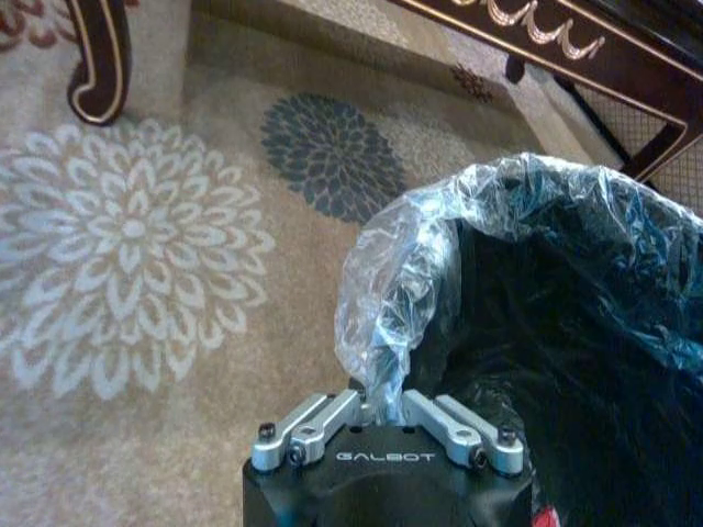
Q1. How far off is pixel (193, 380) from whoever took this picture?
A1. 0.494 m

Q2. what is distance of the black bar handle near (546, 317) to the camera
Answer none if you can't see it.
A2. none

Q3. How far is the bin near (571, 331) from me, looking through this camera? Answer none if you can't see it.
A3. 0.243 m

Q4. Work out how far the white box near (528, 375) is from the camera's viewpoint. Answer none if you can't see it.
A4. none

